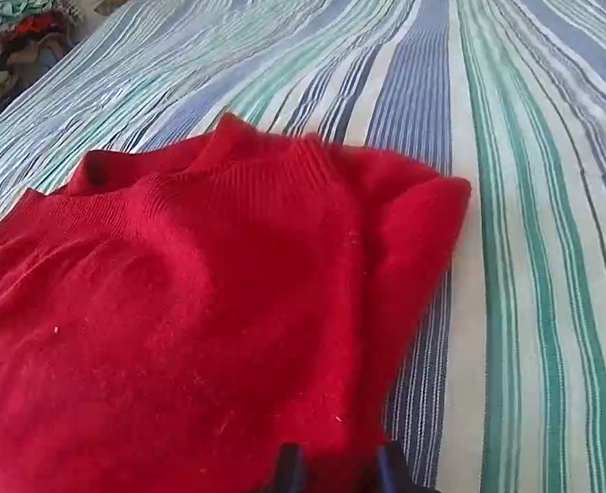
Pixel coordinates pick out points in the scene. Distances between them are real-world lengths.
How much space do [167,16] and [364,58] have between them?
40.76 inches

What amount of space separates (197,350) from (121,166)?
0.20 meters

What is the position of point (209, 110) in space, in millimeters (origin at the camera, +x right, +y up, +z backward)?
(-80, 120, -346)

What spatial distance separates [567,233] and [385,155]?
0.10 meters

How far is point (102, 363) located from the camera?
0.483ft

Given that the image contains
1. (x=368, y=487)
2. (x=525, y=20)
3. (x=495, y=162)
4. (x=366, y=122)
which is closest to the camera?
(x=368, y=487)

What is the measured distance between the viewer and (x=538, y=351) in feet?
0.43

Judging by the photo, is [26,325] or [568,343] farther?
[26,325]

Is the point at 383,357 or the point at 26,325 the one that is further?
the point at 26,325

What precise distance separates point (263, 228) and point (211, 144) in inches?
3.92

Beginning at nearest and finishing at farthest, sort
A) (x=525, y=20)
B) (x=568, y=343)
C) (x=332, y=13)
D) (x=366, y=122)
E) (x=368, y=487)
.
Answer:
1. (x=368, y=487)
2. (x=568, y=343)
3. (x=366, y=122)
4. (x=525, y=20)
5. (x=332, y=13)

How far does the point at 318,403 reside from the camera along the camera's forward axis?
12.0cm

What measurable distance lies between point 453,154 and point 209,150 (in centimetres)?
14.2

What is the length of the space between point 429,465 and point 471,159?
0.16 metres

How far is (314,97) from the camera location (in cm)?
31.0

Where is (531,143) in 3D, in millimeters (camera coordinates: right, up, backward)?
(129, 66, -215)

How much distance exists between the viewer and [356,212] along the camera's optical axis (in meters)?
0.18

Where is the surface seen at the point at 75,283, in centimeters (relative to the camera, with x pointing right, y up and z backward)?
(-11.6, -1.3, -19.3)

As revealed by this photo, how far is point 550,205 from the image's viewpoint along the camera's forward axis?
0.589ft

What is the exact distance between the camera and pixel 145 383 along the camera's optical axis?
136 mm

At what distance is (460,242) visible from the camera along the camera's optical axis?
6.92 inches

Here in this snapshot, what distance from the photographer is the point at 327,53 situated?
418 millimetres

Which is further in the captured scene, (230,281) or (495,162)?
(495,162)
